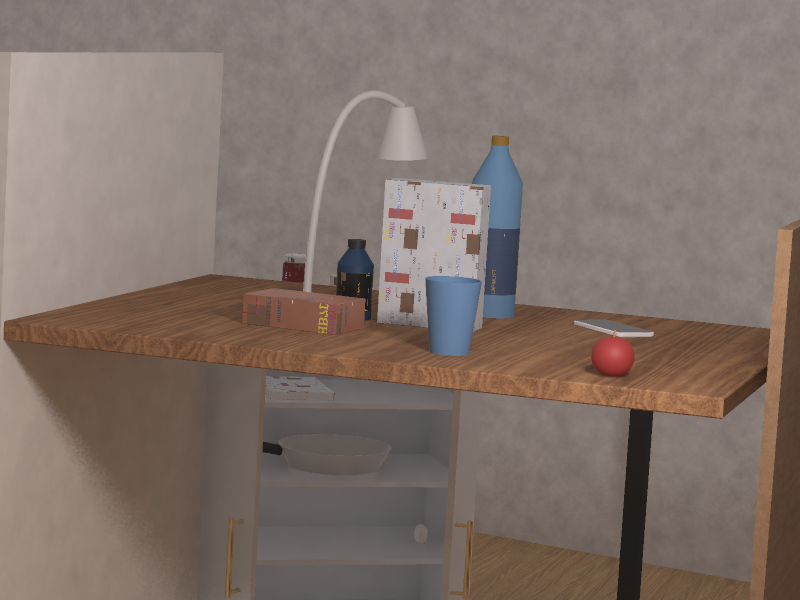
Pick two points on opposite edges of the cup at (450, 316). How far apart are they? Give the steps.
Physical size ≈ 7.3 cm
Edges: (427, 316), (475, 316)
Size in the image = 475 - 427 = 48 px
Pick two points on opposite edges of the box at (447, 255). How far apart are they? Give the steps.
Physical size ≈ 17.4 cm
Edges: (381, 251), (485, 258)
Size in the image = √((485 - 381)² + (258 - 251)²) = 104 px
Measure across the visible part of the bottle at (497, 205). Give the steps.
Physical size ≈ 31.1 cm
Edges: (497, 136), (497, 317)
Size in the image = 317 - 136 = 181 px
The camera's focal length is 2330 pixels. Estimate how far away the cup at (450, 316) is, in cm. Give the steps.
Depth = focal length × physical size / size in the image = 2330 × 7.3 / 48 = 354.4 cm
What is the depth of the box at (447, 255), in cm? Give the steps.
Depth = focal length × physical size / size in the image = 2330 × 17.4 / 104 = 389.8 cm
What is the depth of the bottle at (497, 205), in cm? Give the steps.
Depth = focal length × physical size / size in the image = 2330 × 31.1 / 181 = 400.3 cm
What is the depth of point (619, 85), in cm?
631.4
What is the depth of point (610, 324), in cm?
395.8
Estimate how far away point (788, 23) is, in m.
6.06
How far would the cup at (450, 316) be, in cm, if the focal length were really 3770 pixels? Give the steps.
Depth = focal length × physical size / size in the image = 3770 × 7.3 / 48 = 573.4 cm
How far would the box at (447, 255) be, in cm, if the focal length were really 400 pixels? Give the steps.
Depth = focal length × physical size / size in the image = 400 × 17.4 / 104 = 66.9 cm
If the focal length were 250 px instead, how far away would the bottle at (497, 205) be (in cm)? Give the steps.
Depth = focal length × physical size / size in the image = 250 × 31.1 / 181 = 43.0 cm
